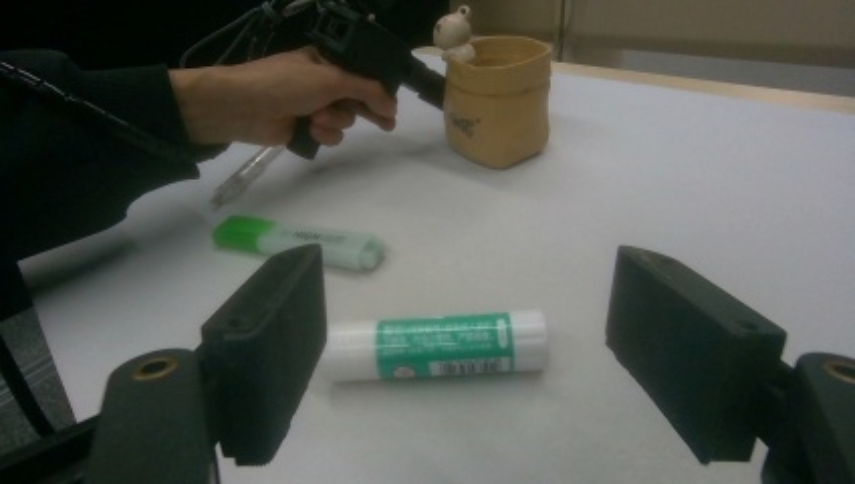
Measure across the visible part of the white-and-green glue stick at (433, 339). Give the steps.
Real size ≈ 2.4 cm
Edge pixels: (432, 318), (436, 376)
Size in the image = √((436 - 432)² + (376 - 318)²) = 58 px
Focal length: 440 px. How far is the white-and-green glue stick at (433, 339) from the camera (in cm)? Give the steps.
Depth = focal length · real size / size in the image = 440 · 2.4 / 58 = 18.2 cm
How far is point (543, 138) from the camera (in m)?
0.328
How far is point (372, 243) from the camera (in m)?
0.259
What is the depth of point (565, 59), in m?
1.637
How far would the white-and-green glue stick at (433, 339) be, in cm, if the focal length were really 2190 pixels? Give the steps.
Depth = focal length · real size / size in the image = 2190 · 2.4 / 58 = 90.6 cm
